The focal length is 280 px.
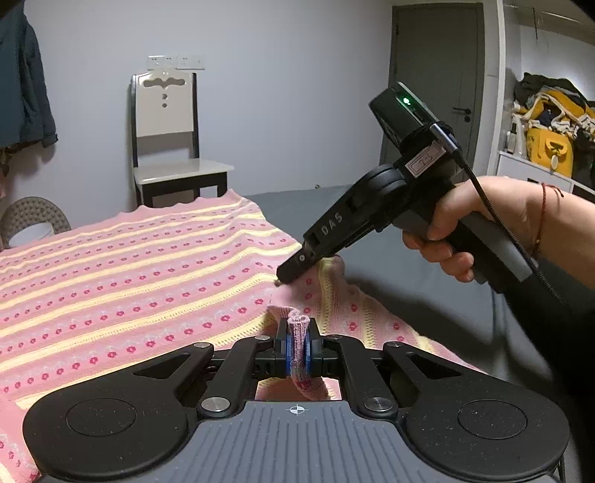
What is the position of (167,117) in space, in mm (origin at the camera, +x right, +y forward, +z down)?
(-683, 1207, -736)

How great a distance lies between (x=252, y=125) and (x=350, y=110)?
2.953 ft

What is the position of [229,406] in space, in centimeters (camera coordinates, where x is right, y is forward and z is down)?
(-1.7, 6.1, 3.6)

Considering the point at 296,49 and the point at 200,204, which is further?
the point at 296,49

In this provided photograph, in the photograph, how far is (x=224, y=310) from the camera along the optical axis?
0.814 ft

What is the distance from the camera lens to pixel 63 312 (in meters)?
0.21

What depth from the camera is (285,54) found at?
4.871ft

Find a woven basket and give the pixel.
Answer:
[30,219]

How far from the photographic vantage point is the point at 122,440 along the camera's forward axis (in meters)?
0.04

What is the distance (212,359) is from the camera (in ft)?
0.31

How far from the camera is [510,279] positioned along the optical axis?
0.17m

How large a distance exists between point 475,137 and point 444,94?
0.45 m

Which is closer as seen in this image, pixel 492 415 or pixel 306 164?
pixel 492 415

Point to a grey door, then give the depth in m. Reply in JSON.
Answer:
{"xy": [435, 93], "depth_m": 1.808}

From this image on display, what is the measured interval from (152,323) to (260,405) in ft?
0.66

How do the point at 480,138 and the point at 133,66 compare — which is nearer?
the point at 133,66

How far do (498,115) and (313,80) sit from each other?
1.26 meters

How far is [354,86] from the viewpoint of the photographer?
6.313 ft

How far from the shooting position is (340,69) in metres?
1.78

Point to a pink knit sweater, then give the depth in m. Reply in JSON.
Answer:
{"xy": [141, 268], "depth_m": 0.294}

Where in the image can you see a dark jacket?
(22,86)
